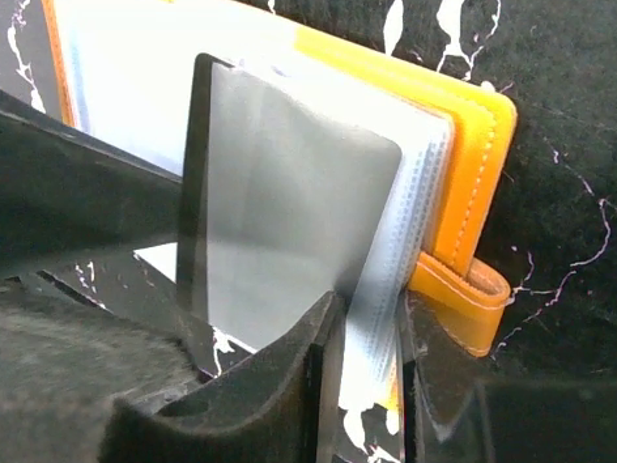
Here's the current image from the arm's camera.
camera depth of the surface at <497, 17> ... 4.4 inches
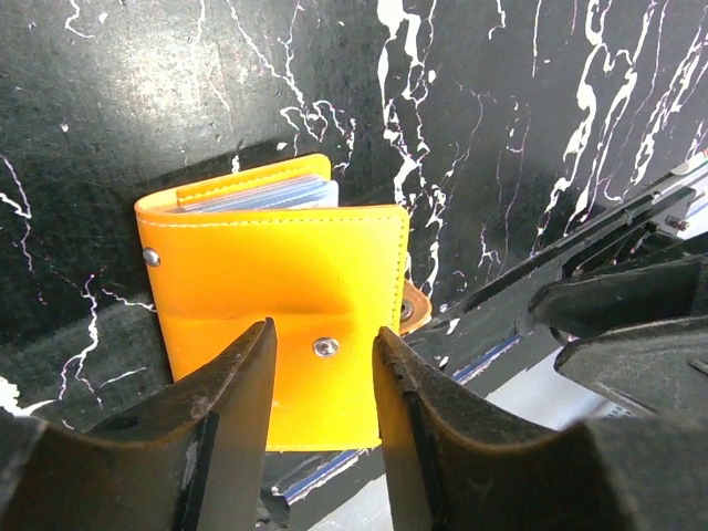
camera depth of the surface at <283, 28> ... 5.8 inches
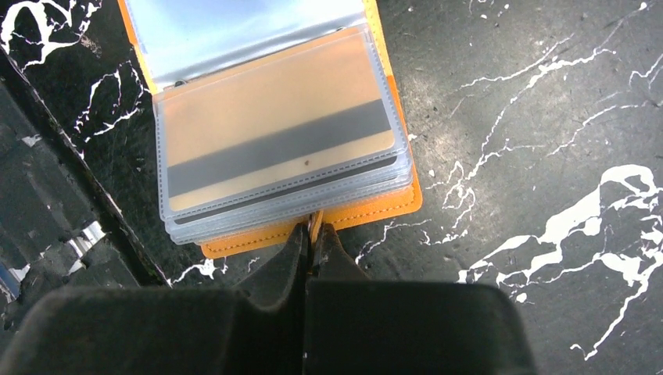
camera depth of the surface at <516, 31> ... 5.3 inches
